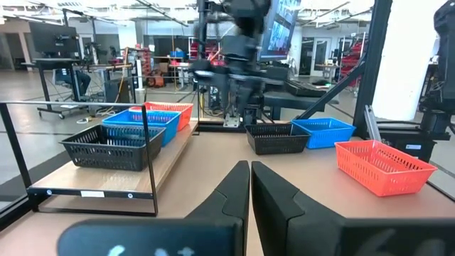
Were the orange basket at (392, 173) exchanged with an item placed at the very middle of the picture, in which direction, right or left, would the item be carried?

right

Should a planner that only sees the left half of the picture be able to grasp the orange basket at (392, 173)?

no

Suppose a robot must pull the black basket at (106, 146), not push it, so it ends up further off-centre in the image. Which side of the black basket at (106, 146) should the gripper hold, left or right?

left

